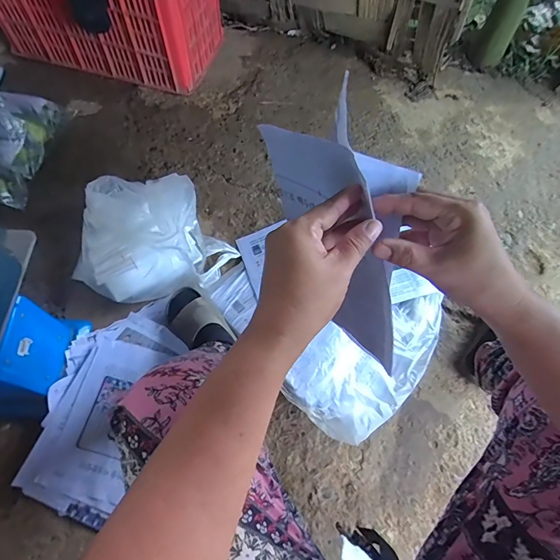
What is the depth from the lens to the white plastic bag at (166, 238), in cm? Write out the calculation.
Edges: (80, 254), (239, 254)
True size across the view ≈ 34.5 cm
Size in the image = 239 - 80 = 159 px
Focal length ≈ 380 px
Depth = focal length · true size / size in the image = 380 · 34.5 / 159 = 82.5 cm
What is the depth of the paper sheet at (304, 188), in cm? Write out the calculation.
Edges: (277, 126), (389, 373)
True size across the view ≈ 29.3 cm
Size in the image = √((389 - 277)² + (373 - 126)²) = 271 px
Depth = focal length · true size / size in the image = 380 · 29.3 / 271 = 41.1 cm
